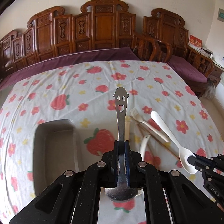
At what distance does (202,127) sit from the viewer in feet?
0.97

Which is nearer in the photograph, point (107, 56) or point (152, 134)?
point (152, 134)

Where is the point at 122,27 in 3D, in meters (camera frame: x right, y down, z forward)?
(0.090, -0.937, 0.899)

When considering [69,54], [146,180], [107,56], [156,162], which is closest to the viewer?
[146,180]

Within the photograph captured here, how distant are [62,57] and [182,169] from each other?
4.126ft

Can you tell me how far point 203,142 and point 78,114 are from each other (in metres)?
0.45

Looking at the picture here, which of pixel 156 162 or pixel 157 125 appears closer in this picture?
pixel 156 162

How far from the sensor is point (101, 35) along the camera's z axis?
36.97 inches

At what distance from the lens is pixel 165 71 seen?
539 mm

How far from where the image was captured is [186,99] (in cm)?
39.0

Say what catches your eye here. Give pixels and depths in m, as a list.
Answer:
- metal tray [53, 148]: 0.253 m
- carved wooden screen [104, 32]: 0.922 m

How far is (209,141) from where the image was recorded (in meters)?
0.25

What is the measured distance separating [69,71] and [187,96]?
609 millimetres

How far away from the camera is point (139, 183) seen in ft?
0.20

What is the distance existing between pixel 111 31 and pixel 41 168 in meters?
1.26

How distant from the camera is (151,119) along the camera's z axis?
0.32 meters

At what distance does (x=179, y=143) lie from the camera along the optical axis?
26.4 centimetres

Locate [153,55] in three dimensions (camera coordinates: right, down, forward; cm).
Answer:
(29.2, -41.0, 64.7)
